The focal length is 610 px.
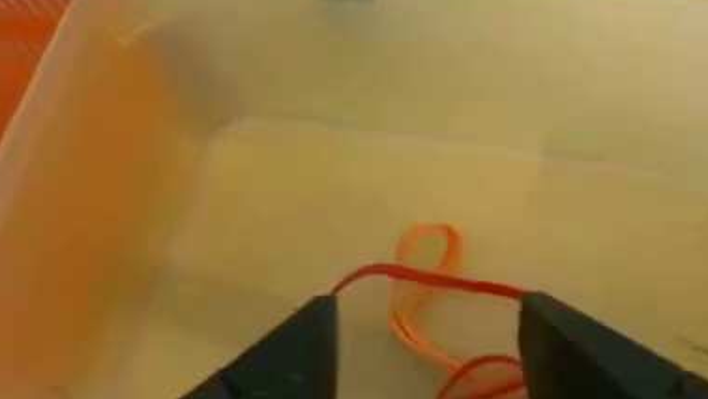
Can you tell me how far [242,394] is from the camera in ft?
0.227

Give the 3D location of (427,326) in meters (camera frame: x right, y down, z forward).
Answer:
(0.021, 0.036, 0.173)

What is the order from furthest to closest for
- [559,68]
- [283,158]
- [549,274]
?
1. [283,158]
2. [549,274]
3. [559,68]

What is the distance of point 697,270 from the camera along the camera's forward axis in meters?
0.157

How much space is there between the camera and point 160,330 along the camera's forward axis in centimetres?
19.6

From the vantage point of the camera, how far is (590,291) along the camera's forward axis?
0.164 metres

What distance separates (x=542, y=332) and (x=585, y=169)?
0.097 metres

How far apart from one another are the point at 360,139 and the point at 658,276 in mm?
99

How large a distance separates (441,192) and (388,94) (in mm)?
34

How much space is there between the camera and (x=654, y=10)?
12.3 centimetres

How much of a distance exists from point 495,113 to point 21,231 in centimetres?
12.8

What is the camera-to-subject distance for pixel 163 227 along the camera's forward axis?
0.675ft

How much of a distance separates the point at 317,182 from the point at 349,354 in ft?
0.188

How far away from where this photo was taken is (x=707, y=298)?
0.506 ft

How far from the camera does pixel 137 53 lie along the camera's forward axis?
0.182m

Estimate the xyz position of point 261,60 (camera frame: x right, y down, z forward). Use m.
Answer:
(-0.028, -0.041, 0.187)

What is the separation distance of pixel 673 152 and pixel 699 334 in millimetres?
48

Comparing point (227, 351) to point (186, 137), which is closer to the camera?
point (227, 351)

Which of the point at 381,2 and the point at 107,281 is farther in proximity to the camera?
the point at 107,281

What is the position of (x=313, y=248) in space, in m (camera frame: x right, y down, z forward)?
(-0.012, 0.015, 0.193)

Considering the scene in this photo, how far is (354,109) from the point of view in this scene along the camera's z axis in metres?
0.194

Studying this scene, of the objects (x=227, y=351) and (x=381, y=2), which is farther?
(x=227, y=351)

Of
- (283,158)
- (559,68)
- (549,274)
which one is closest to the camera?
(559,68)
